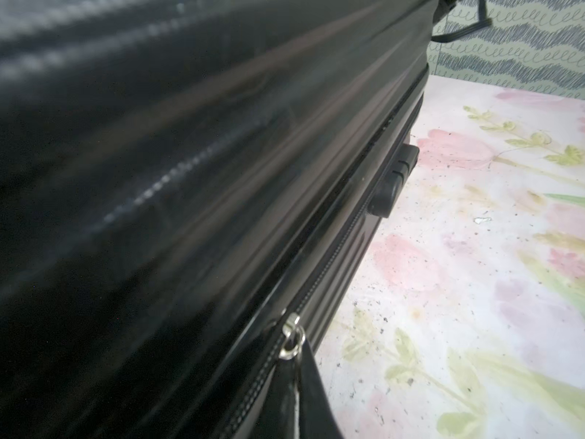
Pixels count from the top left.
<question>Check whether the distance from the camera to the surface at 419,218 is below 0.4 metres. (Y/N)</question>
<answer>Y</answer>
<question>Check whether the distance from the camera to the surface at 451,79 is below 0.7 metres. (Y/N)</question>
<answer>Y</answer>
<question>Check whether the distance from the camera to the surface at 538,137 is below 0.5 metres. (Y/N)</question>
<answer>Y</answer>
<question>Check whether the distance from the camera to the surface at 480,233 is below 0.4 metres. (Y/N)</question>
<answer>Y</answer>
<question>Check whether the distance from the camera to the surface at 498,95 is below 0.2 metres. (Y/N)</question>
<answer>N</answer>
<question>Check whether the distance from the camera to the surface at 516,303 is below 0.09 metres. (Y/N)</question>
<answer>N</answer>
